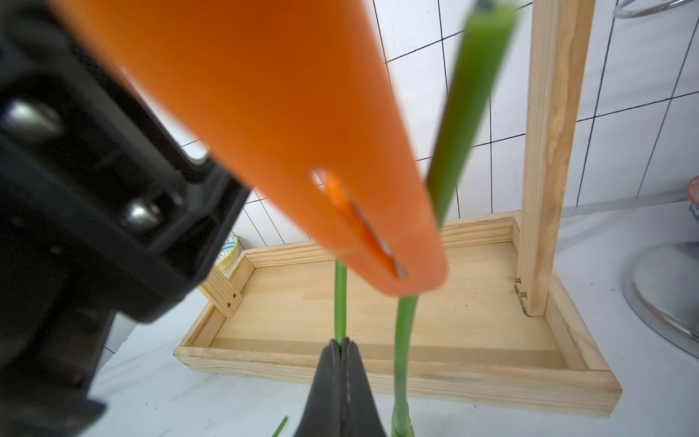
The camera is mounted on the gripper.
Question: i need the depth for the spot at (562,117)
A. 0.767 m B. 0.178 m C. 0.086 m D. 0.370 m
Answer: B

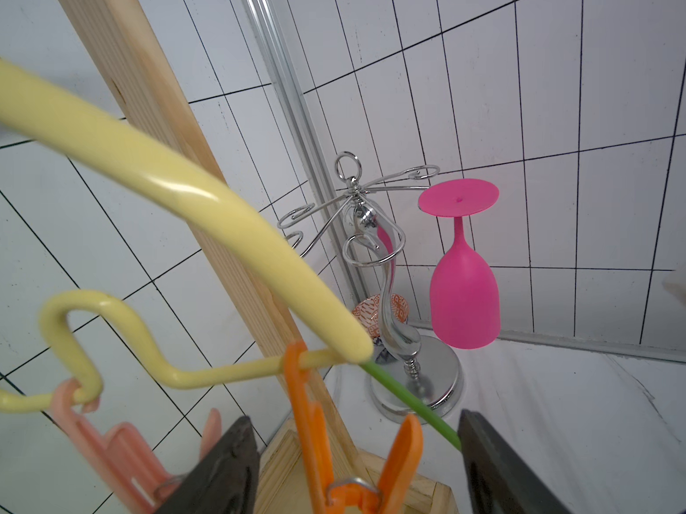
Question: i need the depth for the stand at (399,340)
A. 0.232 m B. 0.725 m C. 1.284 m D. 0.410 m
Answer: D

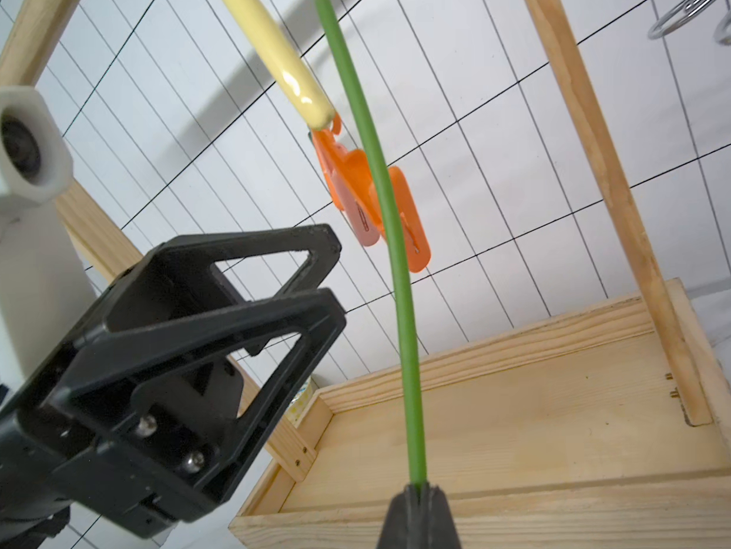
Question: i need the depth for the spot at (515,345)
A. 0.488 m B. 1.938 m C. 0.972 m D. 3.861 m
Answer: A

